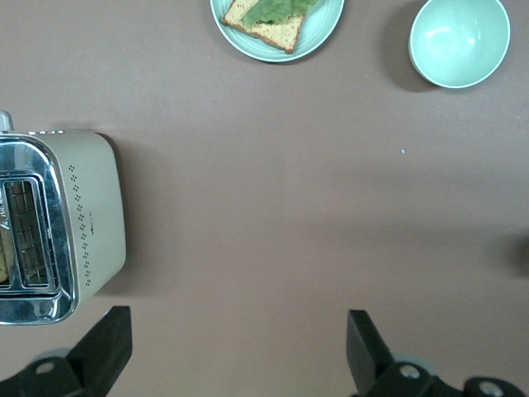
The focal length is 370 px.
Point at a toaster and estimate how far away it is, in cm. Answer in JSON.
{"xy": [49, 181], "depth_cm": 44.0}
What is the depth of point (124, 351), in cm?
14.5
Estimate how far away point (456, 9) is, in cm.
52.4
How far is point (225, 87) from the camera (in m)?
0.584
